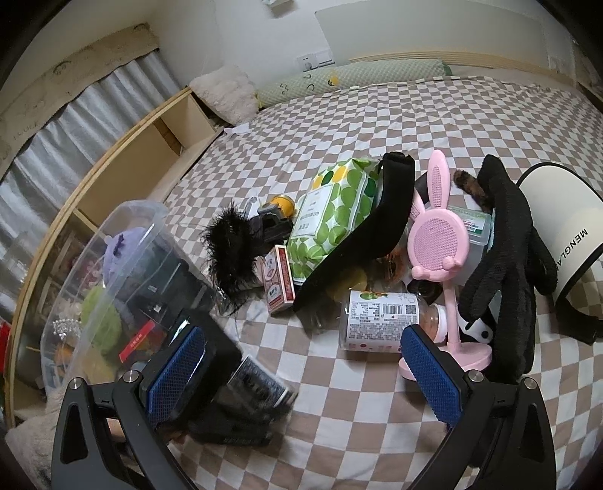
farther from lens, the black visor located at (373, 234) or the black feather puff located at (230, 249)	black feather puff
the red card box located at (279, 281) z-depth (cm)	32.5
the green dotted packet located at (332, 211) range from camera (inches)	10.4
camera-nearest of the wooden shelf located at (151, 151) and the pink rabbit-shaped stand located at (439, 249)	pink rabbit-shaped stand
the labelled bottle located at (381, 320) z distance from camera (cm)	20.8
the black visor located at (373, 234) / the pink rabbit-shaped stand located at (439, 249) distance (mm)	75
